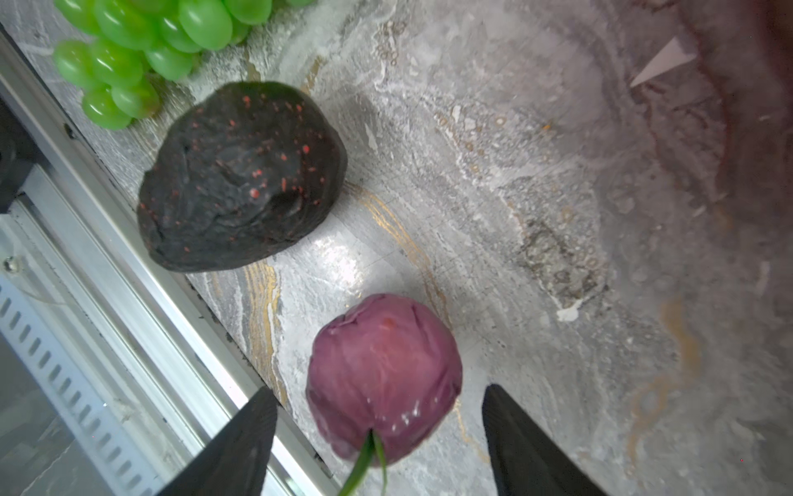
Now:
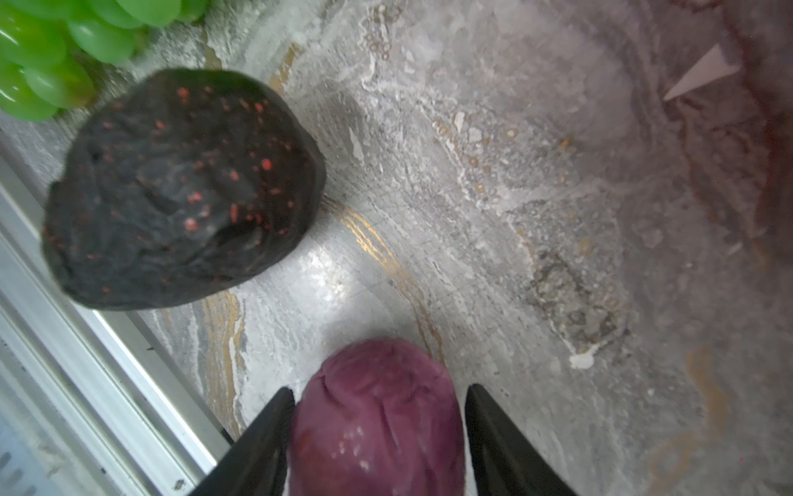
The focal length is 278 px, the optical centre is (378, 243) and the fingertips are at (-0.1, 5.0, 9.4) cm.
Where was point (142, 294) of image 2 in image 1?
[212, 253]
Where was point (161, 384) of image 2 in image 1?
[210, 345]
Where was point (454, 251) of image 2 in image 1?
[455, 223]
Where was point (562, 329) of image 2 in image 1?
[549, 287]
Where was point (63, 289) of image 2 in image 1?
[153, 253]
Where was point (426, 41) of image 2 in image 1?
[427, 48]
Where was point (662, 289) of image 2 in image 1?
[636, 249]
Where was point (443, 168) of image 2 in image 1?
[444, 153]
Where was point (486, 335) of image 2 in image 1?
[484, 294]
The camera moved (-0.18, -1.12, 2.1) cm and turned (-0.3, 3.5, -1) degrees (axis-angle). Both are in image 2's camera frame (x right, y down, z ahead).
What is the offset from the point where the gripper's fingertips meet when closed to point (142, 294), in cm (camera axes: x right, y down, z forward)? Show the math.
Same point in image 1: (212, 253)
Lens distortion: small
Without the rotation = (212, 253) rotated by (0.3, -3.5, 1) degrees = (188, 249)
Disparity in x = 188 - 142 = 46 px
Pixels from centre = 188 - 378 = -190 px
Depth = (focal length * move right - pixels from centre * move ahead) / disparity = (278 * (-0.18) - (-190) * 2.1) / 46 = (-50.04 - (-399)) / 46 = 348.96 / 46 = 7.6 cm
Right of the camera = (x - centre x) * depth / focal length = (142 - 378) * 7.6 / 278 = -6.5 cm
Down from the camera = (y - centre y) * depth / focal length = (294 - 243) * 7.6 / 278 = 1.4 cm
Offset = (right, down, depth) - fingertips = (-6.5, 1.4, 7.6) - (-0.1, 5.0, 9.4) = (-6.4, -3.6, -1.8) cm
Would closing now pinch that exact spot? no
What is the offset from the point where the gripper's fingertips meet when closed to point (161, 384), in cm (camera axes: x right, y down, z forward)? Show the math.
Same point in image 1: (210, 345)
Lens distortion: small
Without the rotation = (210, 345) rotated by (0.3, -3.5, 1) degrees = (184, 344)
Disparity in y = 344 - 384 = -40 px
Pixels from centre = 344 - 243 = 101 px
Depth = (focal length * move down - pixels from centre * move ahead) / disparity = (278 * (-1.12) - 101 * 2.1) / (-40) = (-311.36 - 212.1) / (-40) = -523.46 / (-40) = 13.1 cm
Right of the camera ~ -10.2 cm
Down from the camera ~ 6.3 cm
Offset = (right, down, depth) - fingertips = (-10.2, 6.3, 13.1) - (-0.1, 5.0, 9.4) = (-10.1, 1.3, 3.7) cm
Would closing now pinch that exact spot? no
